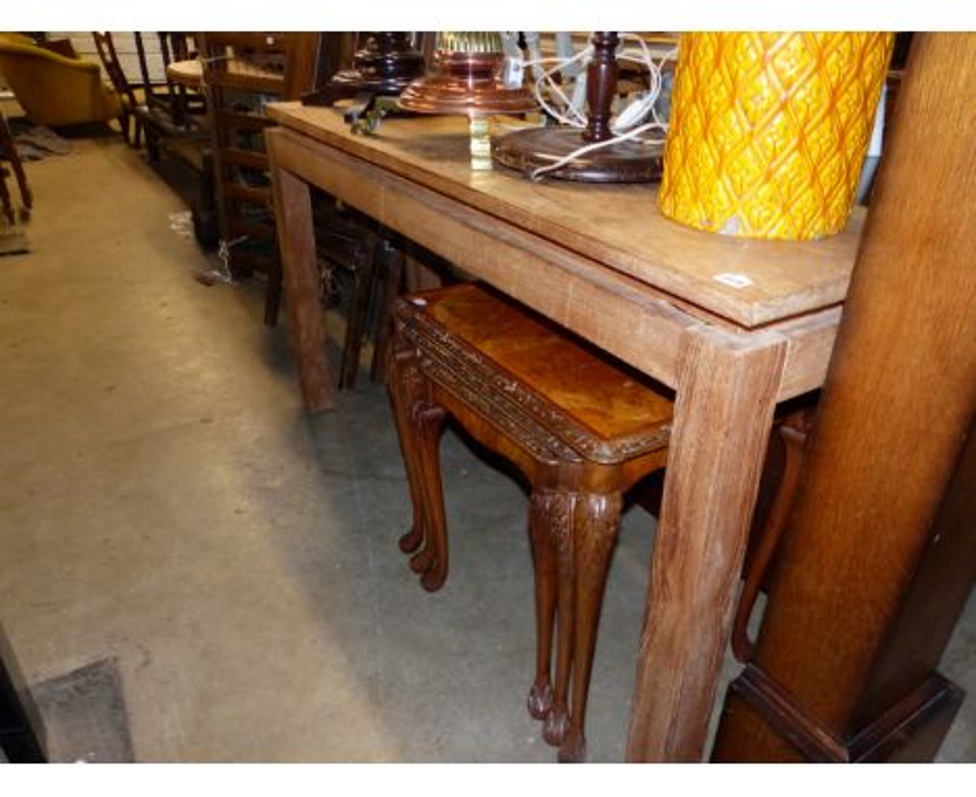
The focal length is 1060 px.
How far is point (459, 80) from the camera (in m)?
2.241
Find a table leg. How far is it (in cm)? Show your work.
Location: (703, 539)
Edge pixels: (662, 760), (737, 343)
Apparent span = sqrt((737 - 662)^2 + (760 - 343)^2) = 424 px
True span: about 67.6 cm
Distance from the camera = focal length * true span / apparent span = 1060 * 67.6 / 424 = 169.0 cm
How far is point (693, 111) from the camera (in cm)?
166.9
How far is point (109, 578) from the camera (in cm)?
283.9
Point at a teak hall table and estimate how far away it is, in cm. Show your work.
Location: (624, 309)
Edge pixels: (293, 103), (749, 522)
Apparent span = sqrt((749 - 293)^2 + (522 - 103)^2) = 619 px
True span: about 102.2 cm
Distance from the camera = focal length * true span / apparent span = 1060 * 102.2 / 619 = 175.0 cm
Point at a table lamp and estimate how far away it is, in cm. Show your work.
Location: (597, 130)
Edge pixels: (526, 172), (616, 92)
Apparent span = sqrt((616 - 526)^2 + (172 - 92)^2) = 120 px
True span: about 23.1 cm
Distance from the camera = focal length * true span / apparent span = 1060 * 23.1 / 120 = 204.1 cm
